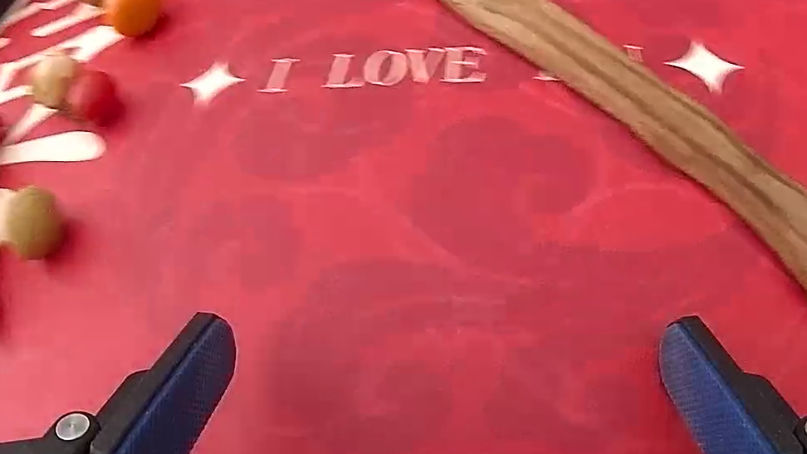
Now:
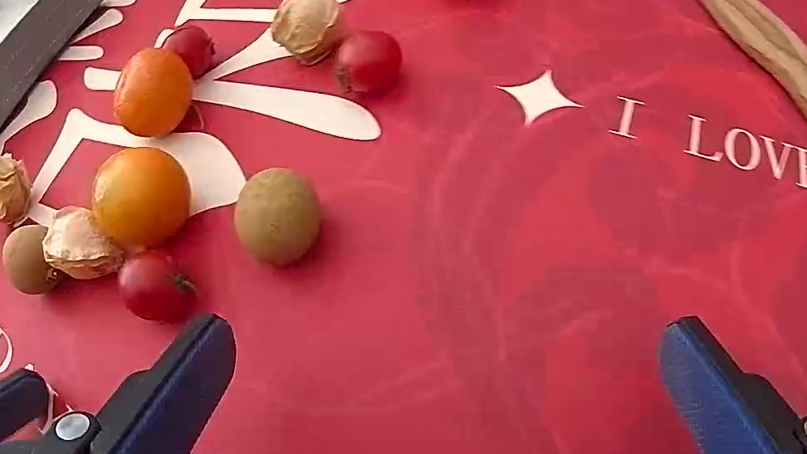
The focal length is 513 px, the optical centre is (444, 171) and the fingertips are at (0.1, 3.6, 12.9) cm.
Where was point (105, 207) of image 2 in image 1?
out of view
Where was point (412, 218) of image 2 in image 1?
[119, 205]
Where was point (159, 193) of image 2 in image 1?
out of view
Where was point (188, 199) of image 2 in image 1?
out of view
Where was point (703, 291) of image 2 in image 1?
[335, 202]
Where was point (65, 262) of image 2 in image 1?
out of view
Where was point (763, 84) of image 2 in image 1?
[422, 5]
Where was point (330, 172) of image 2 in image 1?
[74, 188]
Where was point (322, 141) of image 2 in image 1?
[71, 167]
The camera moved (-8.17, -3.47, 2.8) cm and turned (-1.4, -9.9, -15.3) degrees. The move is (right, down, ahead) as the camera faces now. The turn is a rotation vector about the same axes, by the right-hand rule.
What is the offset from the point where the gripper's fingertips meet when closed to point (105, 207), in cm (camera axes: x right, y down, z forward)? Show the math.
Same point in image 1: out of view, so can't triangulate
Estimated depth ≈ 14.0 cm
Right of the camera ≈ -11.0 cm
Down from the camera ≈ 1.2 cm
From the fingertips = (right, down, depth) − fingertips = (-11.0, 1.2, 14.0) − (0.1, 3.6, 12.9) = (-11.1, -2.4, 1.1) cm
Is that point where the fingertips would close? no
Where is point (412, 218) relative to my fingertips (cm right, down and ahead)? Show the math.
Same point in image 1: (119, 205)
Lens distortion: too large to triangulate
Estimated depth ≈ 15.5 cm
Right of the camera = (x − centre x) × depth ÷ focal length = (412 − 444) × 15.5 ÷ 513 = -1.0 cm
Down from the camera = (y − centre y) × depth ÷ focal length = (218 − 171) × 15.5 ÷ 513 = 1.4 cm
From the fingertips = (right, down, depth) − fingertips = (-1.0, 1.4, 15.5) − (0.1, 3.6, 12.9) = (-1.1, -2.2, 2.6) cm
Is that point where the fingertips would close? no
